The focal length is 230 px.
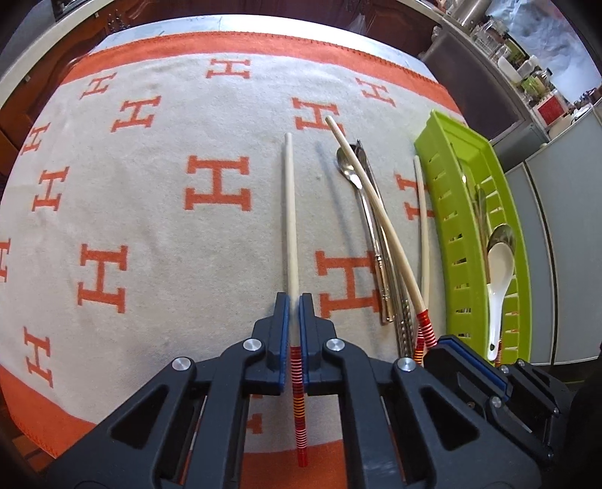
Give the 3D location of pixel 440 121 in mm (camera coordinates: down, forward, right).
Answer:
(-121, 186, 153)

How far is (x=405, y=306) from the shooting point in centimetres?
15.2

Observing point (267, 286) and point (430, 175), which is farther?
point (430, 175)

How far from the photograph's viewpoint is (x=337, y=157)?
0.580 feet

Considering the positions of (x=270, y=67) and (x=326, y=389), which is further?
(x=270, y=67)

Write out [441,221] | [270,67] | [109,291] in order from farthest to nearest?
[270,67], [441,221], [109,291]

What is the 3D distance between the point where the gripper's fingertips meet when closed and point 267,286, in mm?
20

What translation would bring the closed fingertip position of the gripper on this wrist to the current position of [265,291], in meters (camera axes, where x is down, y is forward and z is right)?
(-0.001, 0.009, -0.018)

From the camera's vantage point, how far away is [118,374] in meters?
0.098

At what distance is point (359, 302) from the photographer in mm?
150

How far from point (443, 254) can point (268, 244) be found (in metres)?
0.153

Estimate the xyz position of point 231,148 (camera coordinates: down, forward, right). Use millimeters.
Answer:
(-67, 164, -49)

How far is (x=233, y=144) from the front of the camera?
0.543ft

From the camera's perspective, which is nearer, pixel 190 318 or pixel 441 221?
pixel 190 318

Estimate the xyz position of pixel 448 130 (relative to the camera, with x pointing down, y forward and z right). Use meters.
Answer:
(-0.117, 0.196, 0.171)

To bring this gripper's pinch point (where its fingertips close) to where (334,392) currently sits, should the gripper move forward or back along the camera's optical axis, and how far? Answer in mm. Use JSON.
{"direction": "back", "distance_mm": 64}

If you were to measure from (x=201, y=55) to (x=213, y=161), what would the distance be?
171mm

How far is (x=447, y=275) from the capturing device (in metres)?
0.169

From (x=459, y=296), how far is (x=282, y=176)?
17.3cm

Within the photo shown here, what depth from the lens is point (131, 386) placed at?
0.098 meters

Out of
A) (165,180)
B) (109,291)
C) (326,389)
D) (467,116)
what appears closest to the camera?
(326,389)

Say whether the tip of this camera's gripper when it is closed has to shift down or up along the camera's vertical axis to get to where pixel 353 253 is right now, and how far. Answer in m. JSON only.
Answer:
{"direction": "up", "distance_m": 0.023}

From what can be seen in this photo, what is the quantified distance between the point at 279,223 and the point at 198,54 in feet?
0.781

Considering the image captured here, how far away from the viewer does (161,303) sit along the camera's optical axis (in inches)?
4.80

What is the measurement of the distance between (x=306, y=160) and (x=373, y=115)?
0.361 feet

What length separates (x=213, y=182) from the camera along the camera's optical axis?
0.501ft

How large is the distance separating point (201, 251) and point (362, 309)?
0.374ft
